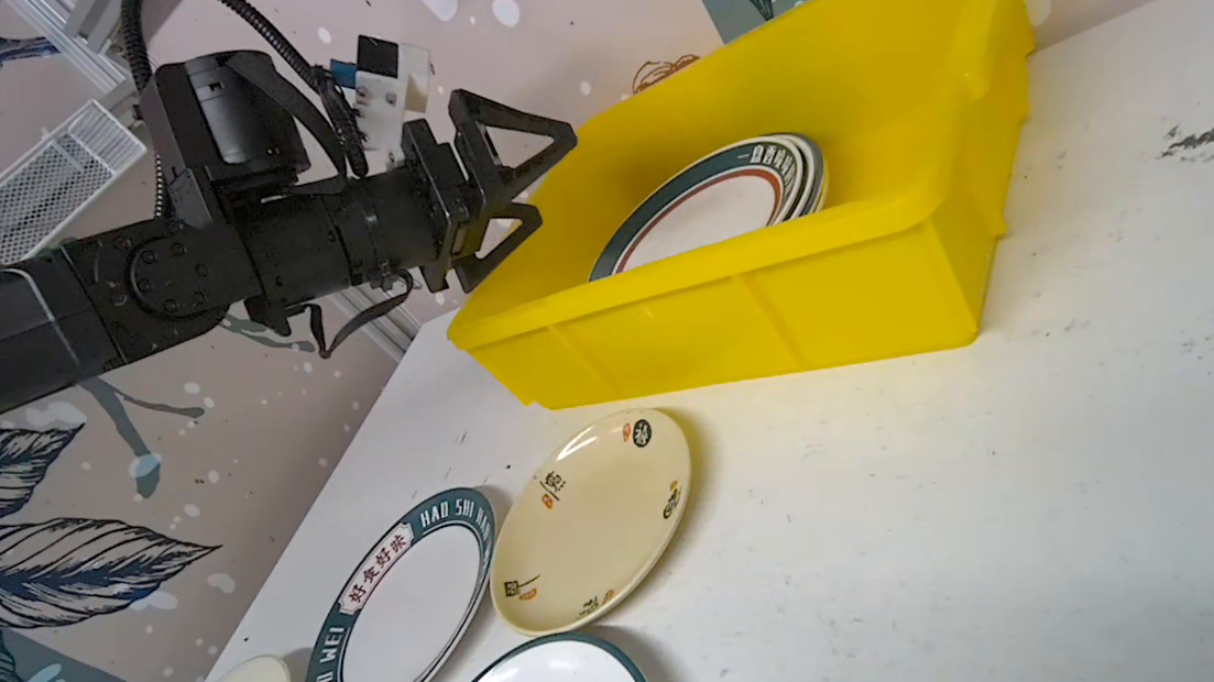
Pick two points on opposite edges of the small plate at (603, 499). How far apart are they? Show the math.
Real size ≈ 15.0 cm
Edges: (523, 631), (661, 412)
Size in pixels = √((661 - 523)² + (631 - 412)²) = 259 px
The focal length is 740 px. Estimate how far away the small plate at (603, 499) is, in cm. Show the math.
Distance from the camera = focal length × real size / size in pixels = 740 × 15.0 / 259 = 42.9 cm
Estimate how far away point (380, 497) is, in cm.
68.5
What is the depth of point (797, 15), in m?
0.500
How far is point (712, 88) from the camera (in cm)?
56.1
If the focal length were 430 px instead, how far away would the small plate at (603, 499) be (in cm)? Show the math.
Distance from the camera = focal length × real size / size in pixels = 430 × 15.0 / 259 = 24.9 cm
